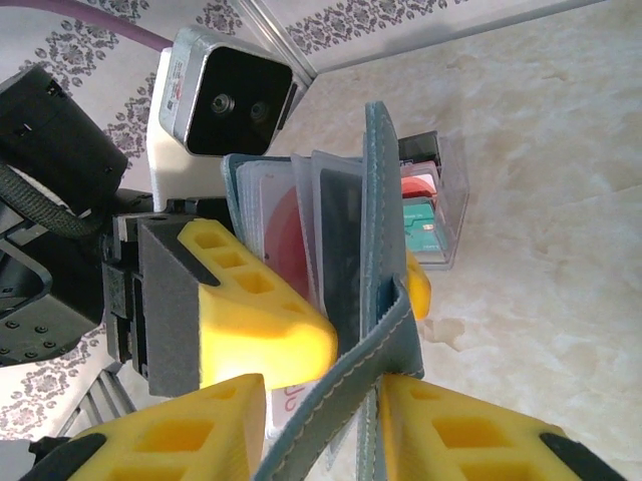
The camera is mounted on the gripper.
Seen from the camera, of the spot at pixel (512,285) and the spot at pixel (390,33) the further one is the spot at pixel (390,33).
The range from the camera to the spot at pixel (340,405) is 77 mm.
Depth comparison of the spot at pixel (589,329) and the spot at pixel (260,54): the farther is the spot at pixel (589,329).
